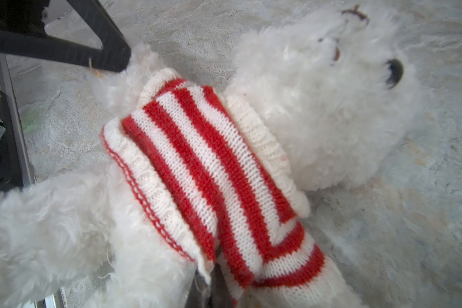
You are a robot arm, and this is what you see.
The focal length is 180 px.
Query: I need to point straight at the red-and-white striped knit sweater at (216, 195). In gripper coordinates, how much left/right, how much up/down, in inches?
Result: 0.3 inches right; 1.6 inches up
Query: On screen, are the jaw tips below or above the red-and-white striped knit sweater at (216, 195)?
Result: below
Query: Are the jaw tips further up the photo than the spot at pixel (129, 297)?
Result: yes
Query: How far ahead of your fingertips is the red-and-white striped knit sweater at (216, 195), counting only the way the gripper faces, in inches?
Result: ~0.3 inches
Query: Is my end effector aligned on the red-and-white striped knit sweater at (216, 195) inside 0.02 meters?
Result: no
